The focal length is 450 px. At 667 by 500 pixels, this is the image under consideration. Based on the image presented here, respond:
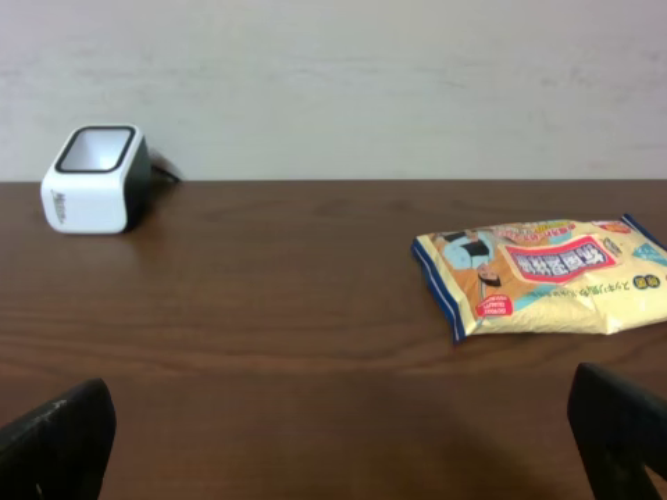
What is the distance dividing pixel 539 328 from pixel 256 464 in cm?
23.0

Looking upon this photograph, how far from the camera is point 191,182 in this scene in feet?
1.99

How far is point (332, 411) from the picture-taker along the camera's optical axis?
0.960 feet

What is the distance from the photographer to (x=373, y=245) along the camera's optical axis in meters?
0.47

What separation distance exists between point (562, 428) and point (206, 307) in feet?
0.91

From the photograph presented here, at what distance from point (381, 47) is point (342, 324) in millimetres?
343

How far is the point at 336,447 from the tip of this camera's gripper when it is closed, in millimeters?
194

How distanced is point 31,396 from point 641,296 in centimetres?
45.4

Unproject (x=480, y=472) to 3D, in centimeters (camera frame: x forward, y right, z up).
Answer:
(25.6, 8.3, -12.7)

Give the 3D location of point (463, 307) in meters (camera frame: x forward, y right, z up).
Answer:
(0.348, 0.100, -0.044)

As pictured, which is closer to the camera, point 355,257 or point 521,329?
point 521,329

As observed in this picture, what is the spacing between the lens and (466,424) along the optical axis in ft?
0.93

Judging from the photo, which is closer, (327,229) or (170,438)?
(170,438)

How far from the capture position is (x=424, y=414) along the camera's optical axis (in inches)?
11.44

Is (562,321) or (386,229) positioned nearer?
(562,321)

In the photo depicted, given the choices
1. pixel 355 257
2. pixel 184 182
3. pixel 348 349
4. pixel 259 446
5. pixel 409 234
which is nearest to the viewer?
pixel 259 446

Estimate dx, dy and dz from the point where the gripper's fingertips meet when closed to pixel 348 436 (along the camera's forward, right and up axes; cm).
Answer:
(18.2, 1.0, -8.0)

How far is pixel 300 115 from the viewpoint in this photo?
56.8 centimetres

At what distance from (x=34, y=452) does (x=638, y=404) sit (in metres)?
0.10

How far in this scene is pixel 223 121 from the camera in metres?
0.57

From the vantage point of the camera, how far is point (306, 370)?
32.3cm

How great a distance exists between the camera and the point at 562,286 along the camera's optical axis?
1.175 feet

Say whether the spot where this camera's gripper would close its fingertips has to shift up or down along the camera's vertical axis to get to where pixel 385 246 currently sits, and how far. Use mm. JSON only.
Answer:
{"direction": "up", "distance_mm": 38}

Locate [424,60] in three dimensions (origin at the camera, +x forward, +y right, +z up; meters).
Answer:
(0.537, 0.109, 0.227)

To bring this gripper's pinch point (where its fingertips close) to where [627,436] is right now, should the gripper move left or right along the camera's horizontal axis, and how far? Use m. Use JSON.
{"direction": "right", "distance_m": 0.052}

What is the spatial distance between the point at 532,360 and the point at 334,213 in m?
0.28

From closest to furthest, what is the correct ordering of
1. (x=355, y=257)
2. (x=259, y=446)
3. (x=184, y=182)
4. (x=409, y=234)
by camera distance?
1. (x=259, y=446)
2. (x=355, y=257)
3. (x=409, y=234)
4. (x=184, y=182)
